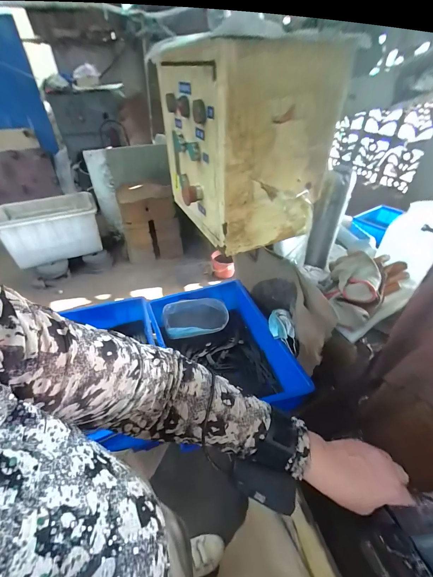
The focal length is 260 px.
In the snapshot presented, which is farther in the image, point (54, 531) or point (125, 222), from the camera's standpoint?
point (125, 222)

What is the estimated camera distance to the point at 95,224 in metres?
2.08

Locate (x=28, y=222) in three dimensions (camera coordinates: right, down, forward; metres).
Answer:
(-1.250, -0.438, 1.731)

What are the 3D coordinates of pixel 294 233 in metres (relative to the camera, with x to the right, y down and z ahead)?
(0.155, -0.110, 0.519)

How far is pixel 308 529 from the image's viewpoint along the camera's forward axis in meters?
0.39

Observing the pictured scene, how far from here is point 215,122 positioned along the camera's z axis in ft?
1.23

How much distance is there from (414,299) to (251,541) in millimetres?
501

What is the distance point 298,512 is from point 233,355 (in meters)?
0.41

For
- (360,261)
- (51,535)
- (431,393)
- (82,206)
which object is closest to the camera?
(51,535)

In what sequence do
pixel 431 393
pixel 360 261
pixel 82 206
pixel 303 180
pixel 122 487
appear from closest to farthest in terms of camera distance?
pixel 122 487 < pixel 431 393 < pixel 303 180 < pixel 360 261 < pixel 82 206

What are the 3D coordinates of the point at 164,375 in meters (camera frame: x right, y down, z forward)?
(-0.054, 0.091, 0.271)

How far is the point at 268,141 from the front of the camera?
0.38 meters

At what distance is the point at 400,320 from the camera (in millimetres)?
477

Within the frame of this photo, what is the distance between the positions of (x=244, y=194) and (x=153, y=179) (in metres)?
1.93

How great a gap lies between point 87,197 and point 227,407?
88.02 inches

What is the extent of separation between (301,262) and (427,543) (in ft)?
1.63

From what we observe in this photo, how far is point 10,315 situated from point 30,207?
2.26 m

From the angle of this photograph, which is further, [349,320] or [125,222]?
[125,222]

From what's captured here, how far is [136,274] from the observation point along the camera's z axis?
2157 mm

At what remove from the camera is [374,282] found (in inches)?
20.25

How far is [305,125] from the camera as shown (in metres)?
0.40

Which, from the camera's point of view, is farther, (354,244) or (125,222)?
(125,222)

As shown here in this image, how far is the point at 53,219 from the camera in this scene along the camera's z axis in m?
1.87
